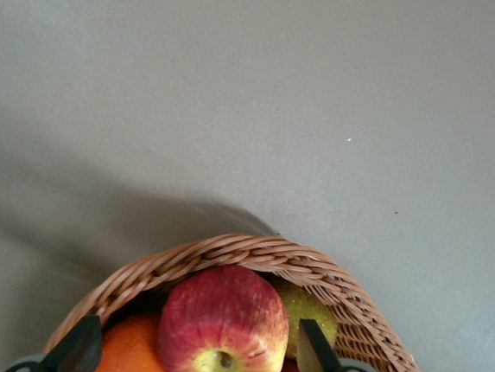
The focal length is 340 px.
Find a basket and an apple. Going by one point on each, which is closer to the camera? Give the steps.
Basket: at (138, 285), depth ≈ 18.3 cm
Apple: at (223, 326), depth ≈ 16.0 cm
Depths: 16.0 < 18.3
Closer: apple
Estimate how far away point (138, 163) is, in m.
0.23
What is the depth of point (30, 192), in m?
0.22
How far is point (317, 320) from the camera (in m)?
0.23
